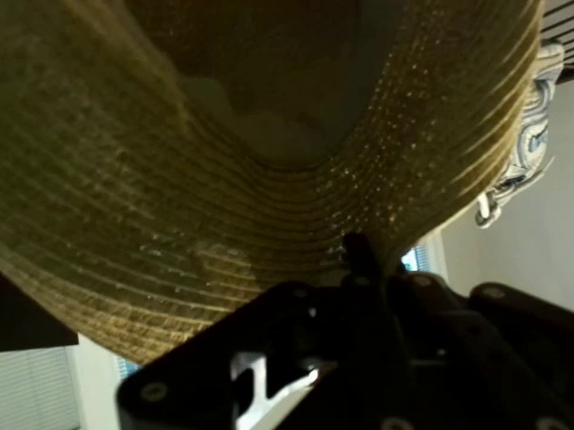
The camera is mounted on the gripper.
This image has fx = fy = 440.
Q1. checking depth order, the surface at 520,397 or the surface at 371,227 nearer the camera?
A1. the surface at 520,397

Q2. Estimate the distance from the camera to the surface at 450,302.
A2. 118 millimeters

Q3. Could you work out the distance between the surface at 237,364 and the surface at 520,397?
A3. 55 millimeters

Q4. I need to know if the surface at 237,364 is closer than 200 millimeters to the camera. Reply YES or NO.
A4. YES

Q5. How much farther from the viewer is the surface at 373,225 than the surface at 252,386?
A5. 53 millimeters

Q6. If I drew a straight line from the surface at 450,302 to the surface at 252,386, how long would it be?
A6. 57 millimeters

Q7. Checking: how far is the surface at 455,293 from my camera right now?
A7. 124 millimeters

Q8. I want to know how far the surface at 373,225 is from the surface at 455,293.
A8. 40 millimeters

